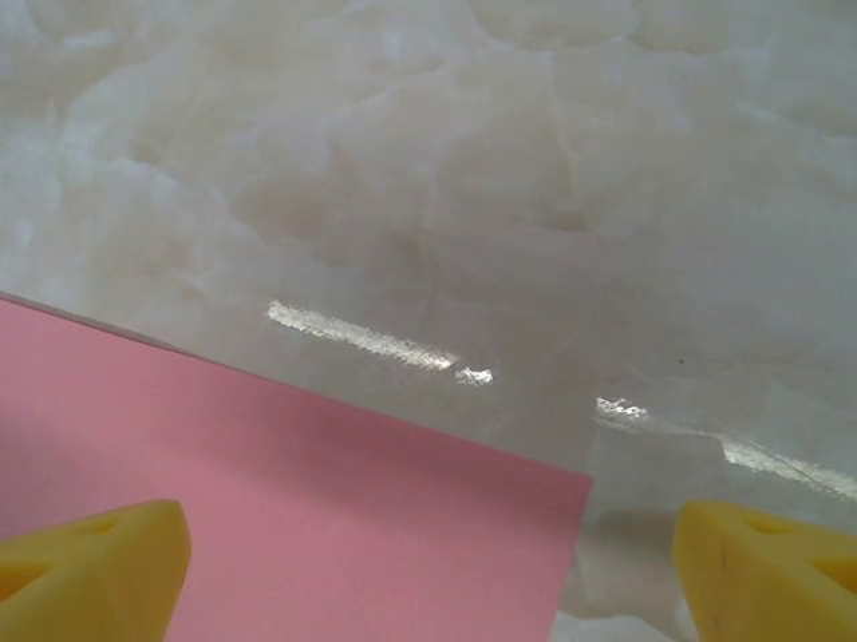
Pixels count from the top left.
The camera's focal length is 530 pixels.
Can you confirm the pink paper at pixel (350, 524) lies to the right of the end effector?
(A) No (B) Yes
(A) No
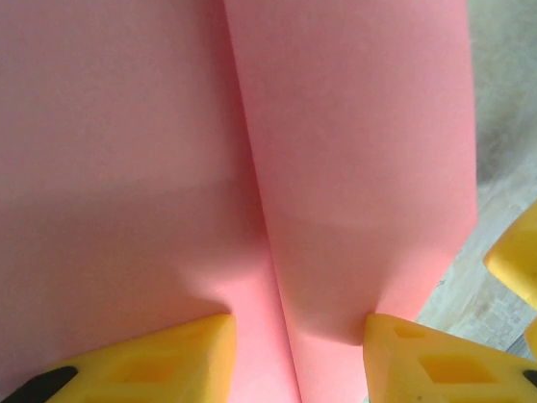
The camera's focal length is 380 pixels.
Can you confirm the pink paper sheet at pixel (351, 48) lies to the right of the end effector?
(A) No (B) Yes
(B) Yes
